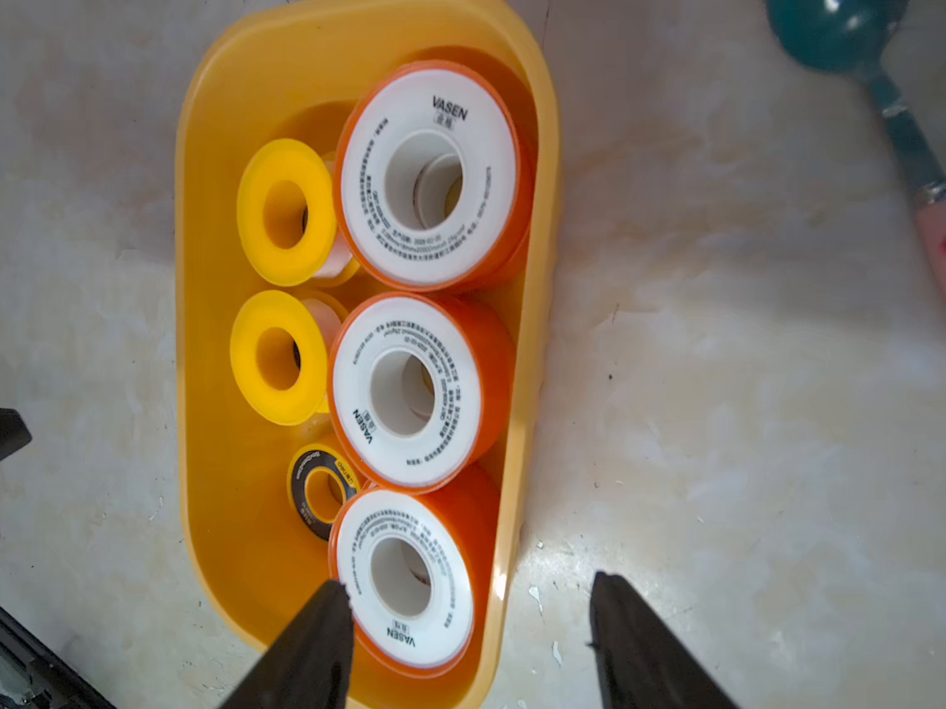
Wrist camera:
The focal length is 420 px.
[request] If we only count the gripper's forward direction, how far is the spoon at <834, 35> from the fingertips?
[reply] 10.0 centimetres.
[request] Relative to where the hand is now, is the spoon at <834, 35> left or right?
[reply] Right.
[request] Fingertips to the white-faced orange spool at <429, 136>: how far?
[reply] 14.0 centimetres.
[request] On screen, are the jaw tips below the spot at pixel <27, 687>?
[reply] No.
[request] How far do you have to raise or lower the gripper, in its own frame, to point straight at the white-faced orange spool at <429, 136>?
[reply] 8.8 centimetres up.
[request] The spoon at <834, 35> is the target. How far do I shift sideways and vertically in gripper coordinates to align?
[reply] 11.3 centimetres right / 11.5 centimetres up.
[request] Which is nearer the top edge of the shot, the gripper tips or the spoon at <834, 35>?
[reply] The spoon at <834, 35>.
